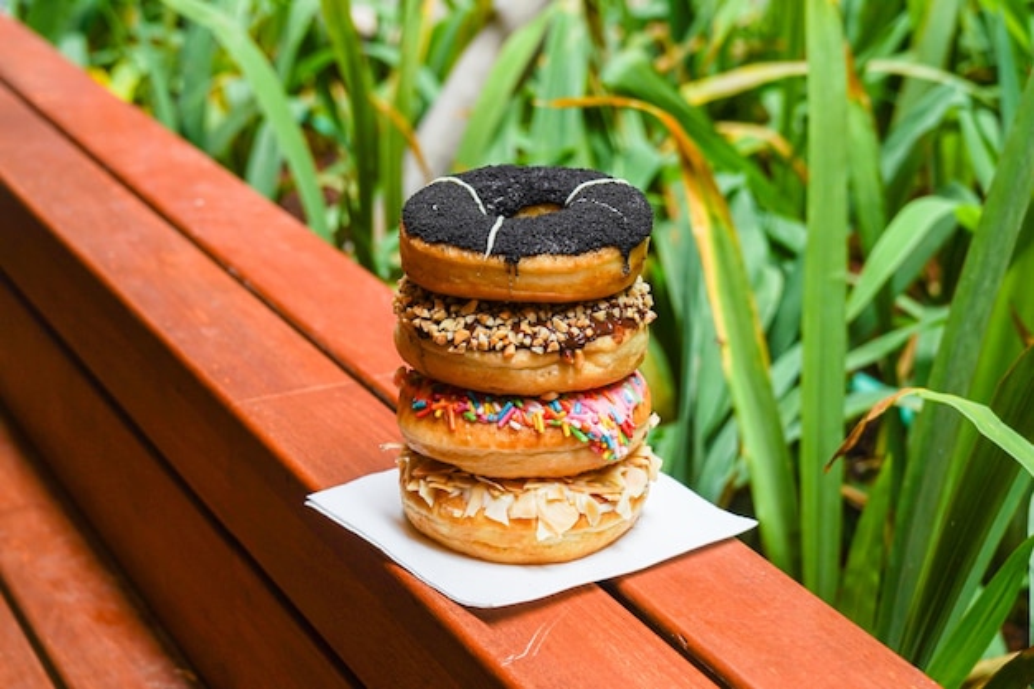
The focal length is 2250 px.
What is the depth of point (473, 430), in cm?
80.2
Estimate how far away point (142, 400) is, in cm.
108.7
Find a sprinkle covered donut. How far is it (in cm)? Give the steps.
Position in the image: (522, 427)
Edge pixels: (400, 423), (648, 430)
Size in pixels = √((648 − 400)² + (430 − 423)²) = 248 px
Actual size ≈ 8.9 cm
Distance from the camera = focal length × actual size ÷ size in pixels = 2250 × 8.9 ÷ 248 = 80.7 cm
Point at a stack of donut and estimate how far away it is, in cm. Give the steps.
Position in the image: (524, 361)
Edge pixels: (524, 169), (524, 562)
Size in pixels = 562 − 169 = 393 px
Actual size ≈ 14.1 cm
Distance from the camera = focal length × actual size ÷ size in pixels = 2250 × 14.1 ÷ 393 = 80.7 cm
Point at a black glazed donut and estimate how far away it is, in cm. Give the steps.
Position in the image: (526, 235)
Edge pixels: (400, 235), (651, 228)
Size in pixels = √((651 − 400)² + (235 − 228)²) = 251 px
Actual size ≈ 8.9 cm
Distance from the camera = focal length × actual size ÷ size in pixels = 2250 × 8.9 ÷ 251 = 79.8 cm
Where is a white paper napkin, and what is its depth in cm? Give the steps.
Position in the image: (524, 582)
Edge pixels: (306, 503), (752, 526)
Size in pixels = √((752 − 306)² + (526 − 503)²) = 447 px
Actual size ≈ 16.8 cm
Distance from the camera = focal length × actual size ÷ size in pixels = 2250 × 16.8 ÷ 447 = 84.6 cm
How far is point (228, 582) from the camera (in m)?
1.008
